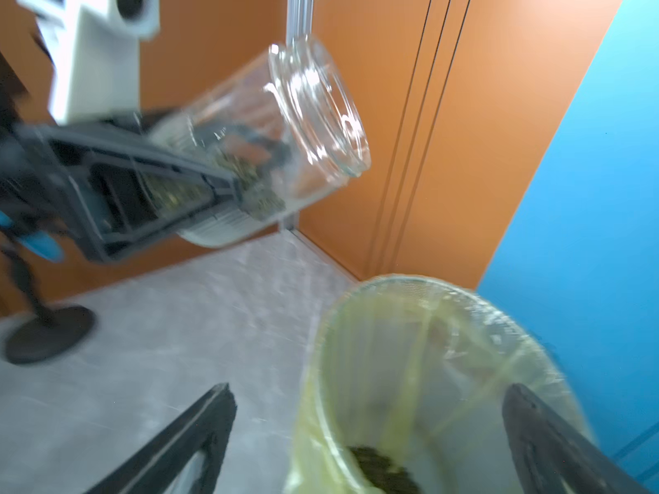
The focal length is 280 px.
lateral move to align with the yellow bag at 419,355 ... 7.0 centimetres to the right
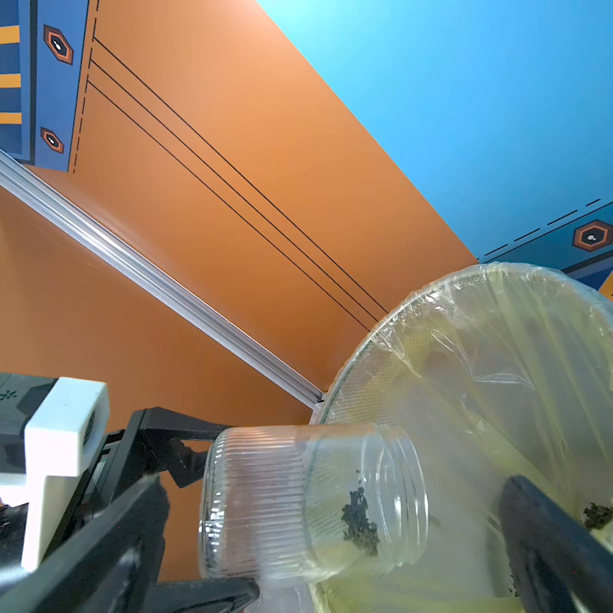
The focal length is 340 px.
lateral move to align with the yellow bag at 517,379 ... 16.9 centimetres to the right
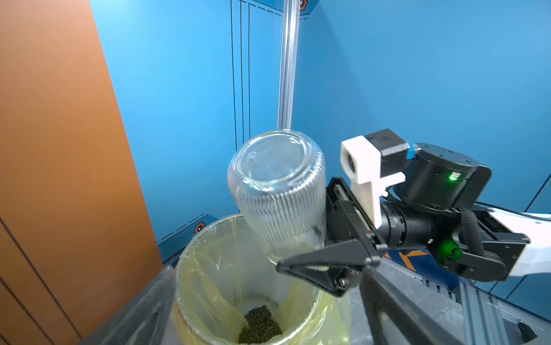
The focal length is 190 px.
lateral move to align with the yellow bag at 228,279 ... 9.7 centimetres to the left
